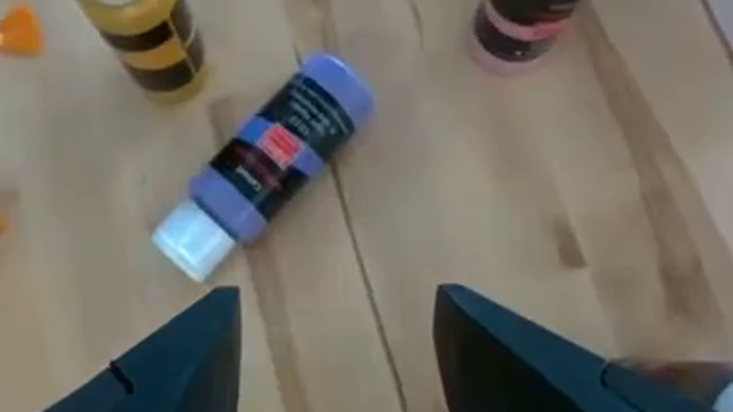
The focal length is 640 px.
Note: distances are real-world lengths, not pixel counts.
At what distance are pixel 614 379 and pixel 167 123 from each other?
230 mm

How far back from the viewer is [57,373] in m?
0.243

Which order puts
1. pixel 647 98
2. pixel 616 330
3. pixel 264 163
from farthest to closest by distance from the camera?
1. pixel 647 98
2. pixel 616 330
3. pixel 264 163

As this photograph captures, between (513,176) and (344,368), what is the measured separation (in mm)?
105

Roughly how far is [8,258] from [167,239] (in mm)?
80

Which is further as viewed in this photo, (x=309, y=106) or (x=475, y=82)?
(x=475, y=82)

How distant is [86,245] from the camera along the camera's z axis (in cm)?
25.5

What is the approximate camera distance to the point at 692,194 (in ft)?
0.903

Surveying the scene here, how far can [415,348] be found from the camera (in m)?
0.255

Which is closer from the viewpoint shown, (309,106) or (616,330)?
(309,106)

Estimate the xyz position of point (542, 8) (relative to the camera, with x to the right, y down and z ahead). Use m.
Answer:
(0.060, -0.068, 0.229)

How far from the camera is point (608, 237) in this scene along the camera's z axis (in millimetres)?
269

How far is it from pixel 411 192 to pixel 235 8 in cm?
11.4

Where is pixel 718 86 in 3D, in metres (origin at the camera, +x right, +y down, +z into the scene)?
(0.147, -0.050, 0.286)

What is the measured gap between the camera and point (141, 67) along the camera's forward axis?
235 mm

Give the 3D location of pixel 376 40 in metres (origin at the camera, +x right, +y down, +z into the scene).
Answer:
(0.003, -0.073, 0.282)

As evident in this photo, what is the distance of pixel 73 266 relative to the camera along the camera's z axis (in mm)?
252

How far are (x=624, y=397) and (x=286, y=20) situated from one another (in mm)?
243

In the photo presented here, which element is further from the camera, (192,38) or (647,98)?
(647,98)

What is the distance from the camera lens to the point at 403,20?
285 millimetres

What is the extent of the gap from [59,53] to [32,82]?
0.71 inches

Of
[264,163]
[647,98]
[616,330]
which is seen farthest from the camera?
[647,98]

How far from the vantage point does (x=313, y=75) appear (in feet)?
0.798
